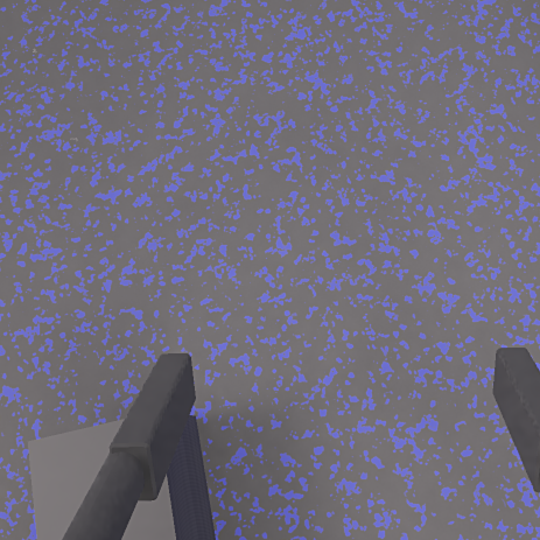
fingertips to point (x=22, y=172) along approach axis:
9 centimetres
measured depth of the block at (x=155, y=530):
15 centimetres
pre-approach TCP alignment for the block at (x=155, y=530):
left: 5 centimetres and down: 4 centimetres
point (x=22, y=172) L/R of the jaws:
left
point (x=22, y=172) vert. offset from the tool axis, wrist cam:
up: 3 centimetres
